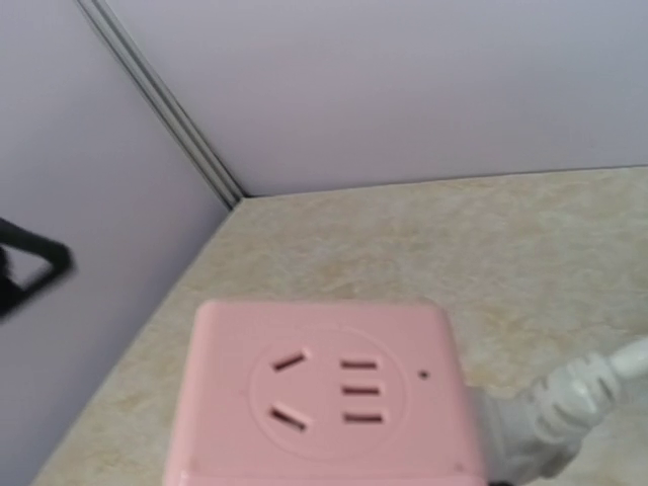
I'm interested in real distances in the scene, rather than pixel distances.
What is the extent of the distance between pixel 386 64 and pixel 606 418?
43.5cm

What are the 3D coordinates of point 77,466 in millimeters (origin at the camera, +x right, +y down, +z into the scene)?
(-311, 287, 597)

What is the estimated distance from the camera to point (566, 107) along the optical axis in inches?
19.74

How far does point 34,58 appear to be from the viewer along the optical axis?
0.670 m

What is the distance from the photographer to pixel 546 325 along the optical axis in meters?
0.424

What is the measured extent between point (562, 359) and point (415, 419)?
1.163ft

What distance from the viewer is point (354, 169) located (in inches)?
29.07

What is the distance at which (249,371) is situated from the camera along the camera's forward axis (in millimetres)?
100

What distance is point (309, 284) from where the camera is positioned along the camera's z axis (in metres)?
0.634

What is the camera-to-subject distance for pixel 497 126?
564 millimetres

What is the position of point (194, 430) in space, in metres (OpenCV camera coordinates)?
(-0.023, 0.034, 0.090)

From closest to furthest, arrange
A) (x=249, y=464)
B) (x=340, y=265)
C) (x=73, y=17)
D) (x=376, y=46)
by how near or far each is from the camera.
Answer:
(x=249, y=464), (x=376, y=46), (x=340, y=265), (x=73, y=17)

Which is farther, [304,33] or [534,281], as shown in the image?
[304,33]

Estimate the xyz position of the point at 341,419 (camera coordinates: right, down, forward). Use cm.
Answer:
(0.4, 3.3, 9.3)

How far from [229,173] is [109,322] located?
330 millimetres

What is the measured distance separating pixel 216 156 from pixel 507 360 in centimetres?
63.5

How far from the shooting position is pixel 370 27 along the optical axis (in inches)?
21.78

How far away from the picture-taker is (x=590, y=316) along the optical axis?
40.7cm

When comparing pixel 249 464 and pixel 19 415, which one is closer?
pixel 249 464

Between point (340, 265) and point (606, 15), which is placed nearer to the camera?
point (606, 15)

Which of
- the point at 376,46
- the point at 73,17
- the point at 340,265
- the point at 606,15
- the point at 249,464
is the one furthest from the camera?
the point at 73,17

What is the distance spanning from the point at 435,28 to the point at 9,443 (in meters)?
0.763
